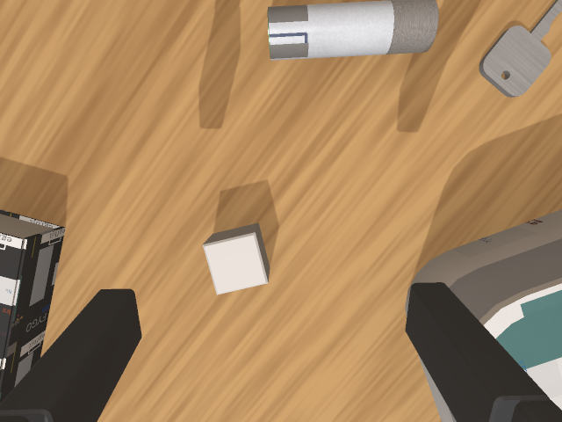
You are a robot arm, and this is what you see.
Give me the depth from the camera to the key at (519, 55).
About 6.3 inches
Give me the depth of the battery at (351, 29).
About 5.6 inches
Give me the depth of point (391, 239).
About 6.9 inches
